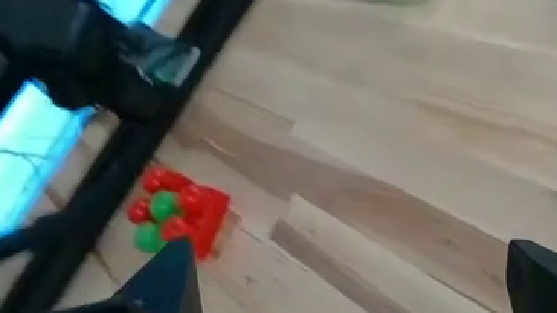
Distance from camera: which is greater, pixel 61,0 or pixel 481,122?
pixel 61,0

Distance from camera: which is greater, pixel 38,303 or pixel 510,35?
pixel 38,303

Distance from camera: which is greater, pixel 408,182 or pixel 264,156?
pixel 264,156

Work out how far pixel 237,232 is from the camera's viewpoint. In cm, please.
45.3

Calculate the distance from pixel 264,156 to pixel 408,182. In cm, please.
15.7

Tell me the distance between pixel 510,35 and pixel 38,303. In cm, please.
55.1

